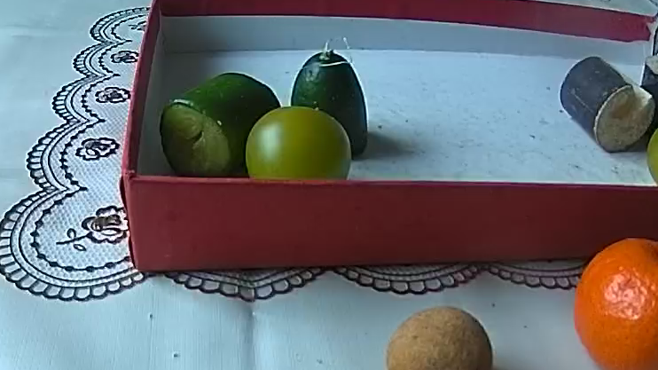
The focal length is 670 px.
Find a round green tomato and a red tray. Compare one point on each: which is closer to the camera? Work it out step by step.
Round green tomato: pixel (292, 140), depth ~ 20.5 cm
Red tray: pixel (459, 76), depth ~ 31.8 cm
Comparison: 20.5 < 31.8
Closer to the camera: round green tomato
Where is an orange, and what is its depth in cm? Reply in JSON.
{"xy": [646, 309], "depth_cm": 14.7}
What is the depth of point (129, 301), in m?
0.193
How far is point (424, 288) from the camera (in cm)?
19.7
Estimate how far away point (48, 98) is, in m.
0.303
